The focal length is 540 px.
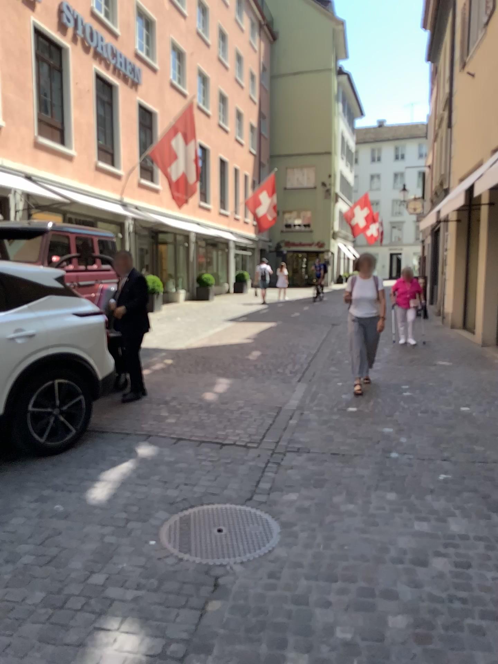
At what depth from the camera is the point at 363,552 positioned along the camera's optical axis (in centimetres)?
295

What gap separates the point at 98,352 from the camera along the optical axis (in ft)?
16.1

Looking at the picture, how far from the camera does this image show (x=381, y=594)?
2572 mm

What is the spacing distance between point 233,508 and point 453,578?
1.38 meters

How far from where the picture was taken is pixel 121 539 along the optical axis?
3.08 metres

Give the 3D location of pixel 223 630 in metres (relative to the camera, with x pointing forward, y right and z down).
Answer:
(2.34, -0.12, 1.29)

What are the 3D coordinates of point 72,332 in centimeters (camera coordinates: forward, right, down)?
(453, -148, 2)

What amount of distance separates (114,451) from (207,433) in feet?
2.89

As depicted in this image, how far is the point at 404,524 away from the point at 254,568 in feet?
3.31

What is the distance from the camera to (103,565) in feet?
9.22

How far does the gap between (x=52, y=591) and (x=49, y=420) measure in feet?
6.69

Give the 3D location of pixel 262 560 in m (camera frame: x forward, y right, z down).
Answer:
(2.91, 0.06, 1.23)

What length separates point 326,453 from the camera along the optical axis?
177 inches

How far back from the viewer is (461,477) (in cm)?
396

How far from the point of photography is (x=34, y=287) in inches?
182

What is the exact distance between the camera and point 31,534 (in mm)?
3121

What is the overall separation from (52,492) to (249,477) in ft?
4.52
